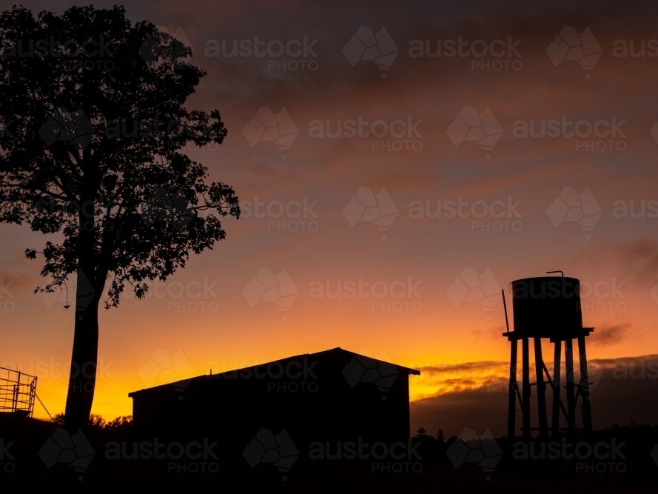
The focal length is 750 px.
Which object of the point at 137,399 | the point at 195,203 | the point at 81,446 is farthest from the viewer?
the point at 137,399

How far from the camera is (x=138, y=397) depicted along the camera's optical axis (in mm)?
40914

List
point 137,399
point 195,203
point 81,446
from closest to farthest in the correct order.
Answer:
point 81,446 < point 195,203 < point 137,399

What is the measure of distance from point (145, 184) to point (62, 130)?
3.37 m

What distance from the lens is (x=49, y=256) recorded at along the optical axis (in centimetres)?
2654

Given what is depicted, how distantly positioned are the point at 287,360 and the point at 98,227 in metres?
11.0

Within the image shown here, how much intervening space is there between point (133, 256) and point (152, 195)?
2.34 meters

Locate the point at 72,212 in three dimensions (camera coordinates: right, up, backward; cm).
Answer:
(-916, 124, -2675)

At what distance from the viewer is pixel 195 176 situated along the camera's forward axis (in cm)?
2832

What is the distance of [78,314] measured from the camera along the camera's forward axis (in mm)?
26006

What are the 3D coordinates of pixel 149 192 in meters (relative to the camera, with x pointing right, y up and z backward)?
(-6.55, 1.99, -27.34)

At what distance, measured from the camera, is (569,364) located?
30.7m

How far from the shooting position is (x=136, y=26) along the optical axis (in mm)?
27520

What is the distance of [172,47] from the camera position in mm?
28420

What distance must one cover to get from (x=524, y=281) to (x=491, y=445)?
14564mm

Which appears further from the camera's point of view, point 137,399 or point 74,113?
point 137,399

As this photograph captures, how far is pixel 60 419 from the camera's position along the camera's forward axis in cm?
6032

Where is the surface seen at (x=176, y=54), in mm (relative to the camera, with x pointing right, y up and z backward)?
(-5782, 7296, -28484)

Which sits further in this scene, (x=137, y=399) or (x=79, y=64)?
(x=137, y=399)

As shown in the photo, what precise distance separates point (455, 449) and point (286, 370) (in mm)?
11069

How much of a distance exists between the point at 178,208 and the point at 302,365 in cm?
975

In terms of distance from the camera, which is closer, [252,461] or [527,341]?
[252,461]

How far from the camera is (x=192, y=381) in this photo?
3604 centimetres
